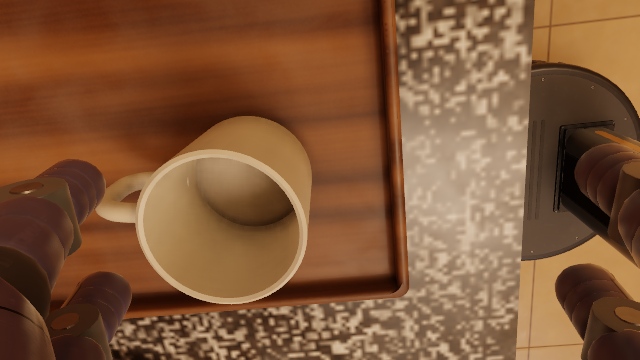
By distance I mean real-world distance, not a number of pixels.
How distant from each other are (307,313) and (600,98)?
1.133 metres

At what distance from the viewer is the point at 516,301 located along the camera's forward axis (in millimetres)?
349

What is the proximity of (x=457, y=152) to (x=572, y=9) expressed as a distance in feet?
4.263

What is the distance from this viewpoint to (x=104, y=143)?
0.304 m

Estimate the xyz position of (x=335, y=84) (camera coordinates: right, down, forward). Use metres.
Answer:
(0.010, -0.063, 0.285)

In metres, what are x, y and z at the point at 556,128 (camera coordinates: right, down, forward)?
(0.644, -0.140, 1.171)

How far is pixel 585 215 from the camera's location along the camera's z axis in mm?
1102

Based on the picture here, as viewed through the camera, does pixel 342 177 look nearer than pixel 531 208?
Yes

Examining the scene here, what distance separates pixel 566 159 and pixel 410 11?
108.6 centimetres

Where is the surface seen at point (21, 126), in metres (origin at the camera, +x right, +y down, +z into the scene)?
(-0.209, -0.038, 0.302)

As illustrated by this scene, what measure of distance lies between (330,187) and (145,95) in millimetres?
142

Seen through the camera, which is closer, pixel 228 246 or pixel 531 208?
pixel 228 246

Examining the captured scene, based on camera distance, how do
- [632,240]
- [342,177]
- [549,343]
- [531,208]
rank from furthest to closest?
[549,343] → [531,208] → [342,177] → [632,240]

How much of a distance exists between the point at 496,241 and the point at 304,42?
0.206 m

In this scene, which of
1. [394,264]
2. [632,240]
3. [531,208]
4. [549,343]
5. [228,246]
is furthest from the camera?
[549,343]

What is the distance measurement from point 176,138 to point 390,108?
14.9 centimetres

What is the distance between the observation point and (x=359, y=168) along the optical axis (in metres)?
0.305

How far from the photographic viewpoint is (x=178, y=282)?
236 mm

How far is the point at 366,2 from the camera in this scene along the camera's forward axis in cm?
26.6

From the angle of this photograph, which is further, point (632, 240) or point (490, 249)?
point (490, 249)

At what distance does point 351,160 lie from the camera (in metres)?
0.303

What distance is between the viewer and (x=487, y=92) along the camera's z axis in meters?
0.291

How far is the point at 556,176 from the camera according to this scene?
3.984 feet
